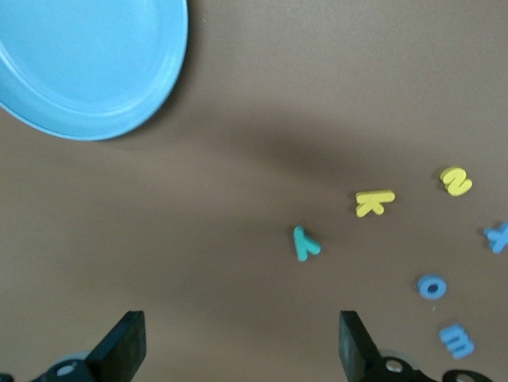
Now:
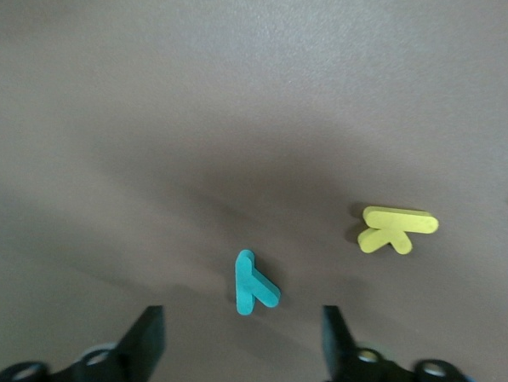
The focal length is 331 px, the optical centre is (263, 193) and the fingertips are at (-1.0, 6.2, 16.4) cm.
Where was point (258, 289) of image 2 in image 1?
[308, 245]
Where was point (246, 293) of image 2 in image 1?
[302, 249]
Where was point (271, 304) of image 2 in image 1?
[317, 252]
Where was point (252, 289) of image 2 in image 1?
[305, 246]
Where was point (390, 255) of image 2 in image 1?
[373, 216]
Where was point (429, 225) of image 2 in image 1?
[390, 197]
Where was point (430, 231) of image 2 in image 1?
[391, 200]
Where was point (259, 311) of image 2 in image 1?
[310, 257]
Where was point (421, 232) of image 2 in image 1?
[387, 201]
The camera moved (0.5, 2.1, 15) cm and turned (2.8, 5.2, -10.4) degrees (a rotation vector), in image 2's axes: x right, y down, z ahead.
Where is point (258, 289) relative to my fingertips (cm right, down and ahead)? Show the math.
Match in image 1: (308, 245)
Lens distortion: small
Corrected for the turn = (308, 245) rotated by (-2.8, -5.2, 10.4) degrees = (267, 266)
Shift in y = 266 - 289 = -23 px
Pixels from centre = 266 - 193 = 73 px
Depth = (focal length · move down - pixels from centre · move ahead) / shift = (331 · 2.1 - 73 · 15) / (-23) = (695.1 - 1095) / (-23) = -399.9 / (-23) = 17.4 cm
Right of the camera = (x - centre x) · depth / focal length = (258 - 263) · 17.4 / 331 = -0.3 cm
Down from the camera = (y - centre y) · depth / focal length = (289 - 193) · 17.4 / 331 = 5.0 cm
From the fingertips = (right, down, depth) - fingertips = (-0.3, 5.0, 17.4) - (-1.0, 6.2, 16.4) = (0.7, -1.2, 1.0) cm
Between the fingers? maybe
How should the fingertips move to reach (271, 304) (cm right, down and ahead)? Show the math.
Match in image 1: (317, 252)
Lens distortion: small
Corrected for the turn = (317, 252) rotated by (-2.8, -5.2, 10.4) degrees = (274, 274)
Shift in y = 274 - 304 = -30 px
Pixels from centre = 274 - 193 = 81 px
Depth = (focal length · move down - pixels from centre · move ahead) / shift = (331 · 2.1 - 81 · 15) / (-30) = (695.1 - 1215) / (-30) = -519.9 / (-30) = 17.3 cm
Right of the camera = (x - centre x) · depth / focal length = (271 - 263) · 17.3 / 331 = 0.4 cm
Down from the camera = (y - centre y) · depth / focal length = (304 - 193) · 17.3 / 331 = 5.8 cm
From the fingertips = (right, down, depth) - fingertips = (0.4, 5.8, 17.3) - (-1.0, 6.2, 16.4) = (1.4, -0.4, 0.9) cm
Between the fingers? maybe
